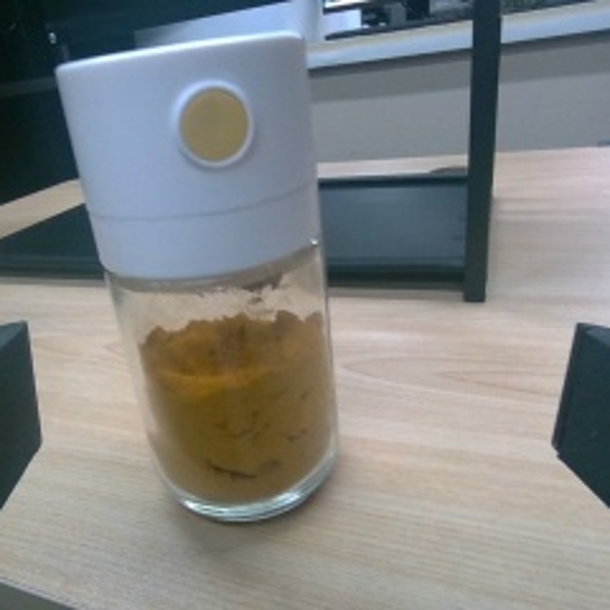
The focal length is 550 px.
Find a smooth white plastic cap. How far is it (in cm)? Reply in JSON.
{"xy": [189, 113], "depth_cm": 11.3}
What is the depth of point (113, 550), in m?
0.166
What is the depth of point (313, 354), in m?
0.152
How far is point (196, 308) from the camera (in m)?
0.134
